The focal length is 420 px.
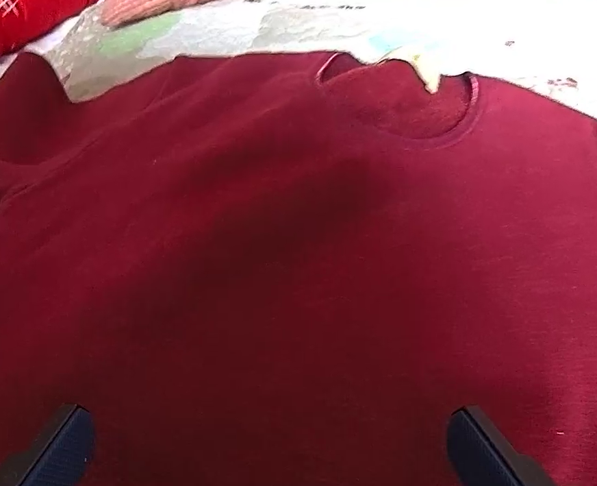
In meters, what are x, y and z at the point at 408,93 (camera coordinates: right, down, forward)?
(0.064, -0.087, 0.229)

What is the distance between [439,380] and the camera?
0.397 ft

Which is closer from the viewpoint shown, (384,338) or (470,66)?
(384,338)

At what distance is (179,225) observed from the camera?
17.0 cm

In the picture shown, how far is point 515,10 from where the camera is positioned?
392 millimetres

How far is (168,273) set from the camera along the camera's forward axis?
15.4cm

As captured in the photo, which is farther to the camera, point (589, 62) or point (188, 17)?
point (188, 17)

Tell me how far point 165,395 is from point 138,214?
3.38 inches

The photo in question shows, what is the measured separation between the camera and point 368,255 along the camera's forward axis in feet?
0.506

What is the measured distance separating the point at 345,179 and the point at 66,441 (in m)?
0.145

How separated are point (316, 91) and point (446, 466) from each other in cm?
19.7

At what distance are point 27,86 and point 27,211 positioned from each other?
111mm

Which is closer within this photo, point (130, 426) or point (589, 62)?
point (130, 426)

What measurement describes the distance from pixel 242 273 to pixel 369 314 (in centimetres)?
4.7

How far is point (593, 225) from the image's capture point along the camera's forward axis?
0.160 m

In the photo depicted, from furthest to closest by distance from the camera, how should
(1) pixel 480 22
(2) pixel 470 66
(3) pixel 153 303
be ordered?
(1) pixel 480 22 > (2) pixel 470 66 > (3) pixel 153 303

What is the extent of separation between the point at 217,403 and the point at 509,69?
1.010ft

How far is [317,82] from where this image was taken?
0.774 feet

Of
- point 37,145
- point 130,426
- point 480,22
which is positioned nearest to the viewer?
point 130,426

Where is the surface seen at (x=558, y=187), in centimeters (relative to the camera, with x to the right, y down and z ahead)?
(12.6, -3.0, 17.7)

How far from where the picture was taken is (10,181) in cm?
19.2

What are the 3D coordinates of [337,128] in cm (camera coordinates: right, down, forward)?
(2.0, -5.7, 20.7)

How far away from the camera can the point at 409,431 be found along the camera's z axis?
11.2cm
